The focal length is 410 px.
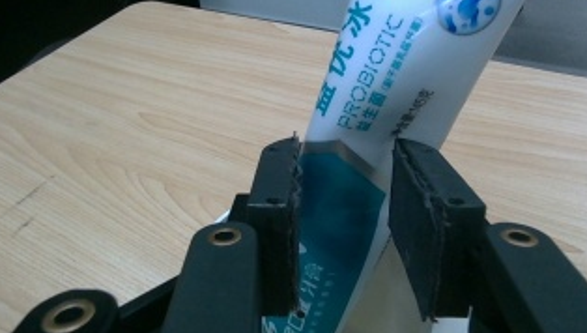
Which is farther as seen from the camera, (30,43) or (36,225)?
(30,43)

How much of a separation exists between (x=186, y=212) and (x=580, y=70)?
60.13 inches

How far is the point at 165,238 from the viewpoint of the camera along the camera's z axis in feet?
0.836

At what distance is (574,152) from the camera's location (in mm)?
277

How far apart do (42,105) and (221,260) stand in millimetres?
372

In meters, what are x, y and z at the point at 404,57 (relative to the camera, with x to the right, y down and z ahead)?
(0.025, -0.024, 0.088)

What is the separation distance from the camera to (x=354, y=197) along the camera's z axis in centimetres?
10.2

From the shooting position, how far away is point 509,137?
29.1cm

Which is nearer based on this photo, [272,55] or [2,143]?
[2,143]

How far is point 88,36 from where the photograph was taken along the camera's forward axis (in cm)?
44.8

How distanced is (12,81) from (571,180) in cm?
48.0

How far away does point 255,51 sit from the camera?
0.403m

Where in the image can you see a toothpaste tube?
(402, 53)

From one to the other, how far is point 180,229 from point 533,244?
0.224 m

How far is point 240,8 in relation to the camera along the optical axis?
61.96 inches

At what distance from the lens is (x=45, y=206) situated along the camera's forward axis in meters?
0.281

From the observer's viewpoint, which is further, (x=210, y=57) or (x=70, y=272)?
(x=210, y=57)

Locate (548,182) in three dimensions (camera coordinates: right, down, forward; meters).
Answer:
(0.168, 0.011, 0.260)
